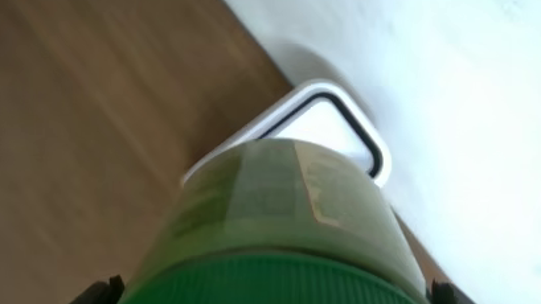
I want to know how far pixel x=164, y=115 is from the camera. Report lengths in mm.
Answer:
358 mm
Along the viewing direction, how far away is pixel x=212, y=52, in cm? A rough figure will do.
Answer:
39 cm
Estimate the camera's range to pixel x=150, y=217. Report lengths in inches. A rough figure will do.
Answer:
13 in
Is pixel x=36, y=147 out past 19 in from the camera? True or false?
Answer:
False
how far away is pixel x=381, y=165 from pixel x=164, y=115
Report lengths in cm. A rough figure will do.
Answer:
18 cm
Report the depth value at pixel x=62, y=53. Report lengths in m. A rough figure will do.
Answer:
0.35 m
